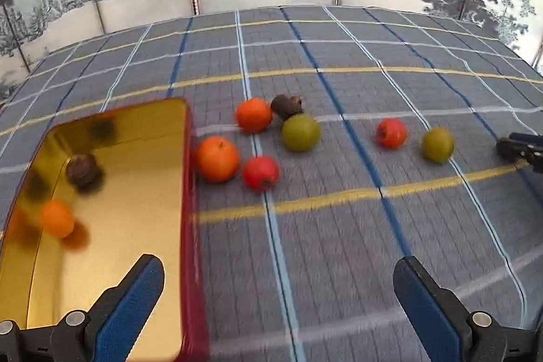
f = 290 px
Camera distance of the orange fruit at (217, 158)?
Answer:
About 23.8 cm.
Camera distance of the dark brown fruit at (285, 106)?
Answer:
About 28.3 cm.
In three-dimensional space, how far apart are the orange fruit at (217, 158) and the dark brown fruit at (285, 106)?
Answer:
About 9.2 cm.
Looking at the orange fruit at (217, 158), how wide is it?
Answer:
About 4.0 cm.
